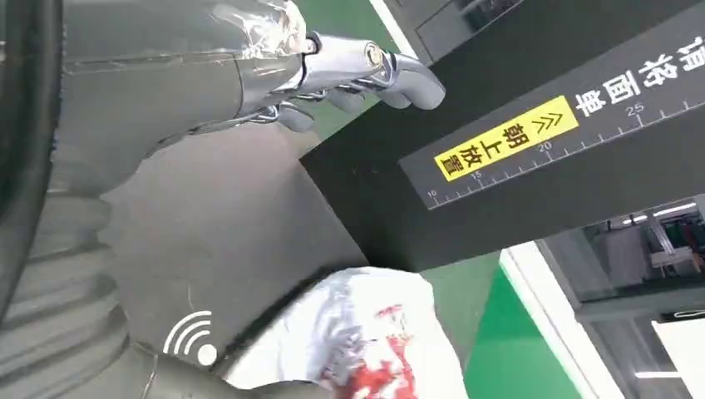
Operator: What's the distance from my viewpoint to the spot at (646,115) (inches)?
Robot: roughly 8.1in
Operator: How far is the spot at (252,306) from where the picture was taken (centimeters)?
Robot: roughly 27.2cm
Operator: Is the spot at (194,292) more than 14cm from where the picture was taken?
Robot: yep
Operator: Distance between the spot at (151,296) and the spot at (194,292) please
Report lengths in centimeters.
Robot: roughly 2.7cm
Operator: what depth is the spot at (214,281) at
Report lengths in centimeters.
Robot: roughly 25.6cm
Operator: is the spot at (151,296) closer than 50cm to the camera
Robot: yep
